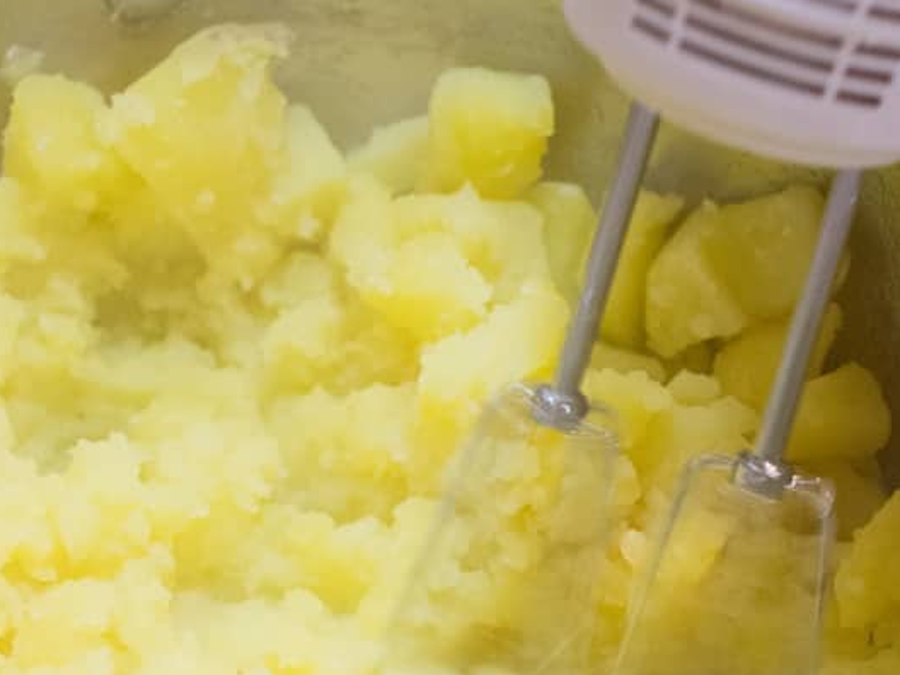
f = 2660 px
Prompt: How big is the yellow potato piece at [732, 268] along its longest side? A rough figure will do. Tell me briefly.
Response: Probably 43 mm.

Prompt: From where this photo was taken, how far away is the yellow potato piece at [732, 268]? A rough figure will do. Answer in a sentence.
Response: That's 529 mm.

